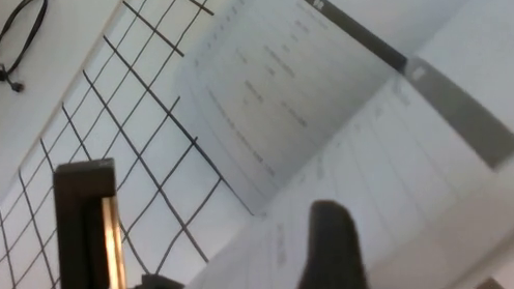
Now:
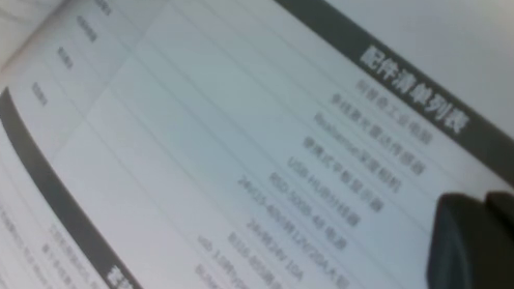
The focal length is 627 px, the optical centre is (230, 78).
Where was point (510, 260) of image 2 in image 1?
on the gripper
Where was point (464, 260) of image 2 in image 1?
on the gripper
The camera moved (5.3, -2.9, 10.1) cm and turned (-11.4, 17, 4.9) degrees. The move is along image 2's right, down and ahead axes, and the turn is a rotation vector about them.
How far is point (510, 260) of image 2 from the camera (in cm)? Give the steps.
Match in image 1: it moves with the camera, so can't triangulate
Depth by eye: about 9.3 cm
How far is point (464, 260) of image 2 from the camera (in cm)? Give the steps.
Match in image 1: it moves with the camera, so can't triangulate
Depth by eye: about 9.5 cm
